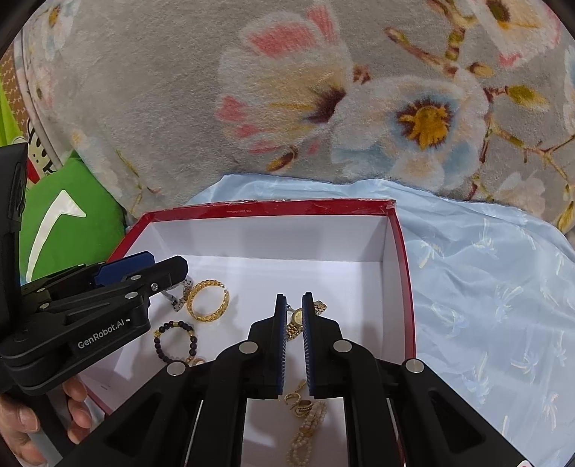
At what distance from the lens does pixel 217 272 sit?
0.992 feet

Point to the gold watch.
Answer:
[295, 319]

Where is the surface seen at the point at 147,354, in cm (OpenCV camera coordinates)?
(-17.6, 14.7, 22.3)

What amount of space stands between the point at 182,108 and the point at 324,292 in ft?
0.983

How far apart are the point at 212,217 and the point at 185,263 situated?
0.393ft

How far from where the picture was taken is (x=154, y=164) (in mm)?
342

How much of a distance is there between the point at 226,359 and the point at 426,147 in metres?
0.299

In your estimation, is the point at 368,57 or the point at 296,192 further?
the point at 296,192

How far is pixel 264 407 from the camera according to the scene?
16.9 centimetres

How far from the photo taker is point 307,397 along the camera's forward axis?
0.168m

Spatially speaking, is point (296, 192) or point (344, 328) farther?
point (296, 192)

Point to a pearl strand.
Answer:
[307,432]

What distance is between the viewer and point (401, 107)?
214 mm

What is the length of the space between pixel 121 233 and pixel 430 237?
0.583 meters

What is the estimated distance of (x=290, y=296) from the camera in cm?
25.3

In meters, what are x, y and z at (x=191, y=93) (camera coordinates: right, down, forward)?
(-0.124, -0.181, 0.243)

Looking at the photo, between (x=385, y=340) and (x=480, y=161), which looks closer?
(x=385, y=340)

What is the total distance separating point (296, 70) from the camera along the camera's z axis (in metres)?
0.208

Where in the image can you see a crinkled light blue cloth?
(499, 292)

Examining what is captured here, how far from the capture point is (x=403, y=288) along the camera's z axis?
0.493 ft
